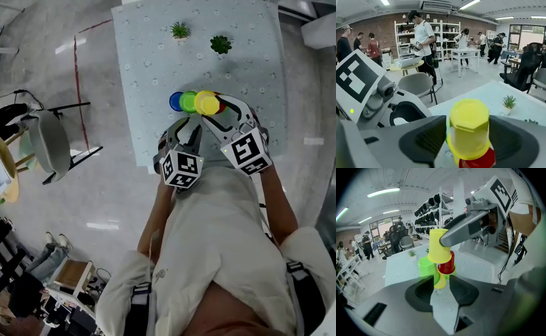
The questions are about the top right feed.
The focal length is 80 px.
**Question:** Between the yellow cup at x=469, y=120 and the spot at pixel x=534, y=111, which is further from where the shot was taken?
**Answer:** the spot at pixel x=534, y=111

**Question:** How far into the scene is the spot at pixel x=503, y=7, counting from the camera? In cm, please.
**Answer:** around 212.5 centimetres

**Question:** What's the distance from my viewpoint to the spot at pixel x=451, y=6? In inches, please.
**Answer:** around 115.6 inches

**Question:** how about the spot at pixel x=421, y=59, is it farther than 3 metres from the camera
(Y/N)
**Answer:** N

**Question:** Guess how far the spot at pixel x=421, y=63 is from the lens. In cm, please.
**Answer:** around 142.2 centimetres

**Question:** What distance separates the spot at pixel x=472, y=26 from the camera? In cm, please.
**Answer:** around 402.2 centimetres

